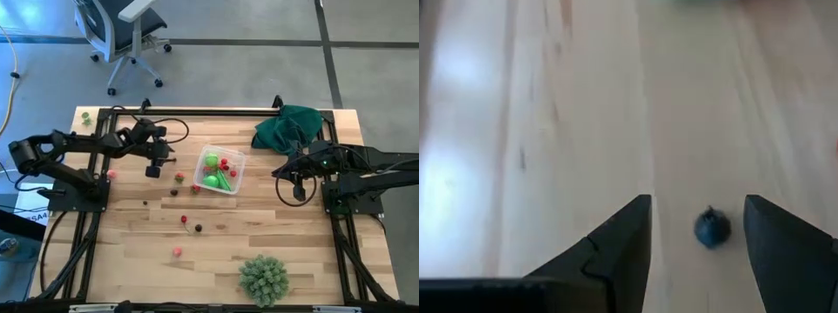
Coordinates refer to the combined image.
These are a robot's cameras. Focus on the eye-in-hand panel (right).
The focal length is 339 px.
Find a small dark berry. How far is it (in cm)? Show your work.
Position in the image: (712, 228)
Endpoints: (699, 216), (725, 241)
Size in the image = sqrt((725 - 699)^2 + (241 - 216)^2) = 36 px
Physical size ≈ 1.4 cm
Distance = focal length * physical size / size in the image = 339 * 1.4 / 36 = 13.2 cm
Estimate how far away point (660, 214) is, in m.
0.154
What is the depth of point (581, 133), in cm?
18.2
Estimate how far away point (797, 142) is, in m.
0.147
